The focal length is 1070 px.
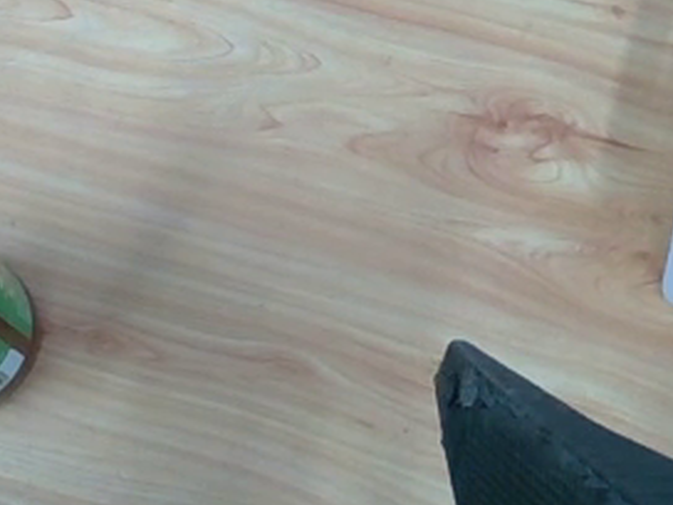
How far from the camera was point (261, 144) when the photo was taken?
0.373m

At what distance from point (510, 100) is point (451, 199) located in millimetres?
42

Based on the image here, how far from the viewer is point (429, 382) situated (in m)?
0.352

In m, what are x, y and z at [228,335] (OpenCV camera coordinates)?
(-0.037, 0.027, 0.355)

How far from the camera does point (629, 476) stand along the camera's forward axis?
98mm

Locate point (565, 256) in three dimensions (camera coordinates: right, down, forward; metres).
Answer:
(0.073, 0.001, 0.364)

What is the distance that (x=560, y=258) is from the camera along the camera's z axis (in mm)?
364

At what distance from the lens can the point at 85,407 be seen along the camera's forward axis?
1.139ft

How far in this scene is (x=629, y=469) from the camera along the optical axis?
10.0 cm

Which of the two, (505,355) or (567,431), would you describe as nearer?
(567,431)

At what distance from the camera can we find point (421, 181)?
14.59 inches

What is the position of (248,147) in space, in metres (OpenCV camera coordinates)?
(-0.032, -0.037, 0.373)

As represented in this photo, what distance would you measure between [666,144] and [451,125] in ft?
0.234

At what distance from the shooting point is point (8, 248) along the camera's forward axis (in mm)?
361

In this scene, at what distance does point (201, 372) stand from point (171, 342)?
0.014 m

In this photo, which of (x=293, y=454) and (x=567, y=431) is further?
(x=293, y=454)

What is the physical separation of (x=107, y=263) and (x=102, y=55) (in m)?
0.079

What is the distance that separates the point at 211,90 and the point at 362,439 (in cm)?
13.3

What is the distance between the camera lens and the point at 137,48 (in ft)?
1.255

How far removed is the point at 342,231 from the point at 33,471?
5.14 inches
